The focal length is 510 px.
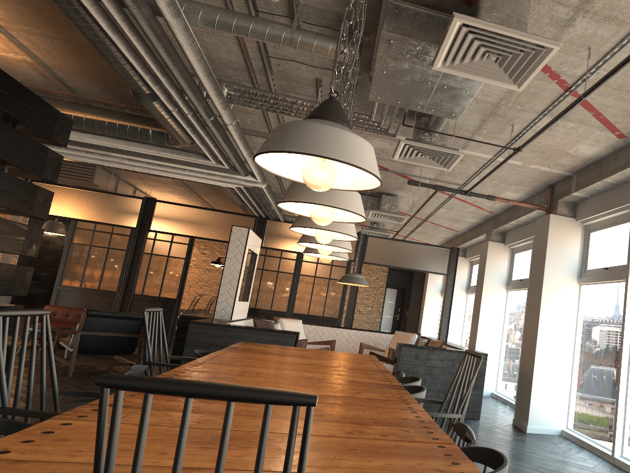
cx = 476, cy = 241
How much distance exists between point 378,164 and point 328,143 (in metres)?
5.59

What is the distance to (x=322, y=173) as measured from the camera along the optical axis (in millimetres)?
1444

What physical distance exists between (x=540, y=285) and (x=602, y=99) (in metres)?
2.83

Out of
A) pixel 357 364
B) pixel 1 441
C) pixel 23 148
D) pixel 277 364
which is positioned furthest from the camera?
pixel 23 148

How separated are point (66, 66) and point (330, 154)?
17.0 ft

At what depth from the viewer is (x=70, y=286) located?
992cm

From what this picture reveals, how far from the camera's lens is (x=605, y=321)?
19.1ft

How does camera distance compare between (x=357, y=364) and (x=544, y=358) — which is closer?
(x=357, y=364)

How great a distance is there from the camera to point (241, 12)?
3.54m

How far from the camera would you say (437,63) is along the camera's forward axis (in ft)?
10.2

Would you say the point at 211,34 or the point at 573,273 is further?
the point at 573,273

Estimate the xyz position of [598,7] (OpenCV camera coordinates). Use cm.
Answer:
(71, -138, 301)

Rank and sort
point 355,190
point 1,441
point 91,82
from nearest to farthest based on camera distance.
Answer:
point 1,441 < point 355,190 < point 91,82

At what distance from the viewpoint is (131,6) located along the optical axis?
2.89 meters

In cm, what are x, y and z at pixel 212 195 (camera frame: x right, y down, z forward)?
(-543, -94, 1049)

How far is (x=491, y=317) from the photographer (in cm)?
902

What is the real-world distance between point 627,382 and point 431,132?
3160 mm

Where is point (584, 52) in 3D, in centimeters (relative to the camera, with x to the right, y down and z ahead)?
(73, -130, 351)

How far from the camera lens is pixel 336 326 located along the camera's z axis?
9.47 m

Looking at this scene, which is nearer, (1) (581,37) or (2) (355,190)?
(2) (355,190)

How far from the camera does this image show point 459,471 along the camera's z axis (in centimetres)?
138

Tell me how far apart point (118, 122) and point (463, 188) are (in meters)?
4.18

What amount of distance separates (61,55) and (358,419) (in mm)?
4899
